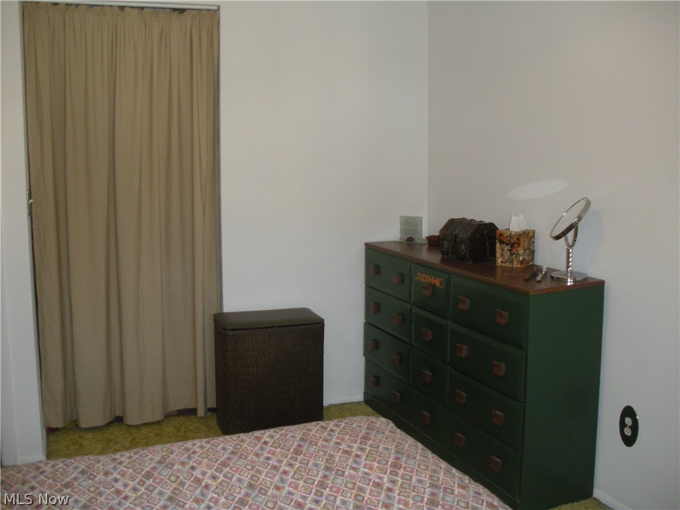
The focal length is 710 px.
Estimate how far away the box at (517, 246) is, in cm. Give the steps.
Edge pixels: (495, 248), (535, 248)
True size ≈ 16.9 cm
Size in the image = 535 − 495 = 40 px
Depth = focal length × true size / size in the image = 710 × 16.9 / 40 = 300.0 cm
